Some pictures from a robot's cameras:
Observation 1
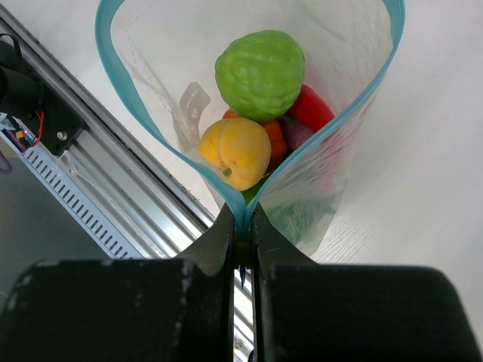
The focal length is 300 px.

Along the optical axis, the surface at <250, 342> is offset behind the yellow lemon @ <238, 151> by 157 millimeters.
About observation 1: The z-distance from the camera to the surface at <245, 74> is 235 millimeters.
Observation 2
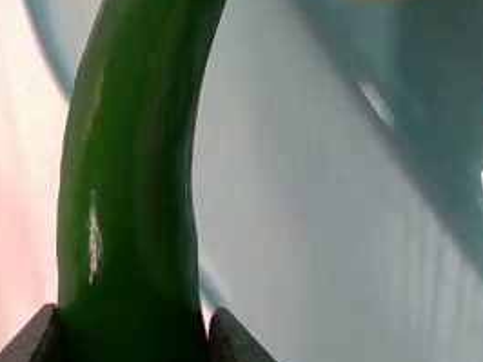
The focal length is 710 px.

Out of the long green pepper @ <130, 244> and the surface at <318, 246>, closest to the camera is the long green pepper @ <130, 244>.
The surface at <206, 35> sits 132 millimeters from the camera.
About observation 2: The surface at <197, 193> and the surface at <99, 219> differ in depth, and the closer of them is the surface at <99, 219>.
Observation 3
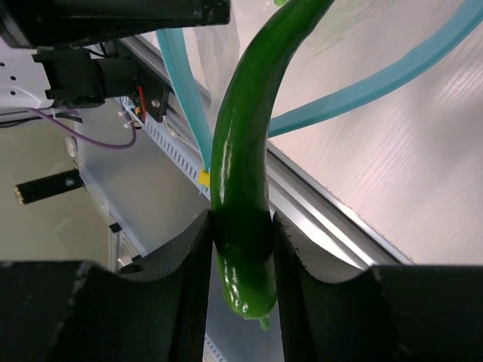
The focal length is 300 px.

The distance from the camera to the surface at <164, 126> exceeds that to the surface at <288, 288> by 392 millimeters.
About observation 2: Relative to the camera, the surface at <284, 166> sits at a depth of 271 millimeters.
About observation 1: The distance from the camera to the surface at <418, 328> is 30 millimeters.
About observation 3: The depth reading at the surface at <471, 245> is 238 millimeters.
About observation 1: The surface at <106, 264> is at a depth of 34 millimeters.
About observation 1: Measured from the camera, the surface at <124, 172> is 417 millimeters away.
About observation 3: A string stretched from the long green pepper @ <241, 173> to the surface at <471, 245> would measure 225 millimeters.
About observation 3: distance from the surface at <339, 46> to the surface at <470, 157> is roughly 139 millimeters
